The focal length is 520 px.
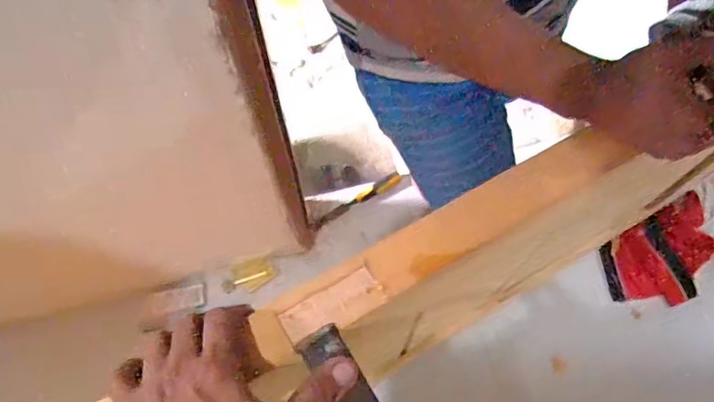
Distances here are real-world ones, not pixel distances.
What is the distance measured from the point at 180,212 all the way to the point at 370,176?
551mm

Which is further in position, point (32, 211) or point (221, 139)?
point (221, 139)

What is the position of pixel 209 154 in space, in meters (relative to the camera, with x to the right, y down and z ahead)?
(-0.331, -0.104, 1.181)

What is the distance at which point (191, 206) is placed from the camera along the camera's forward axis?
1.194 metres

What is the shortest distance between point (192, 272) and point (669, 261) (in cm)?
109.3

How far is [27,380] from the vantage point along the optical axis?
1.057 metres

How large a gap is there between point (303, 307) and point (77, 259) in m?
0.887

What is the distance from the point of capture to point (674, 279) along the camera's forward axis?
46.91 inches

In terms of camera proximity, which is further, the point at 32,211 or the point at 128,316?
the point at 128,316

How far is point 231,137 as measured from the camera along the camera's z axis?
1180 millimetres

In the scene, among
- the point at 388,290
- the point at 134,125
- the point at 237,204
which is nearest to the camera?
the point at 388,290

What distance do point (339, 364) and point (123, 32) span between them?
3.023 ft

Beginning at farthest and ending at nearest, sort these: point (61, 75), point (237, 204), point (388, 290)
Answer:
point (237, 204)
point (61, 75)
point (388, 290)

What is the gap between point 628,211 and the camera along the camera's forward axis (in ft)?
3.699

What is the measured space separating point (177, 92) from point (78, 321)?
20.91 inches

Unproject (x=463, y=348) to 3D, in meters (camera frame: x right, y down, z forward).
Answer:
(0.233, 0.324, 1.149)

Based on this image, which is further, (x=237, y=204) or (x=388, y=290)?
(x=237, y=204)

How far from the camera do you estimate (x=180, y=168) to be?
1.165 meters

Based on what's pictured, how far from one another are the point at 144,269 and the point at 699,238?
126.0cm

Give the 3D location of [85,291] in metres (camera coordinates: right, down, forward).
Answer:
(-0.577, 0.193, 1.115)

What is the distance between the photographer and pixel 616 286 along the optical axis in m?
1.243

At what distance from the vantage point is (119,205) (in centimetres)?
112.3

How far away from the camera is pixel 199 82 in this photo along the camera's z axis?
113.2 cm
